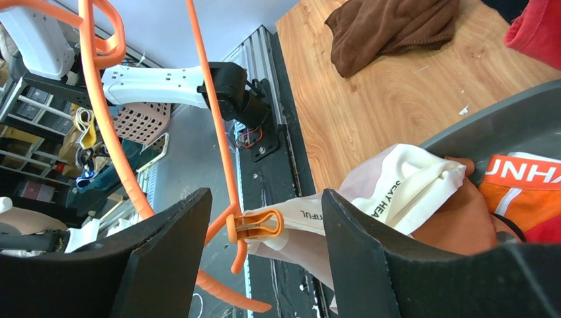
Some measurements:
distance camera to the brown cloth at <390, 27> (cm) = 41.9
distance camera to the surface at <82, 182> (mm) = 1087
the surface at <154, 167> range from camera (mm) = 881
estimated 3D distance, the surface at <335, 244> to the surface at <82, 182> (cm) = 124.3
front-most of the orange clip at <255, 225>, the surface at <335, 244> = surface at <335, 244>
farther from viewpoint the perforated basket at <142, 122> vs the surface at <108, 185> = surface at <108, 185>
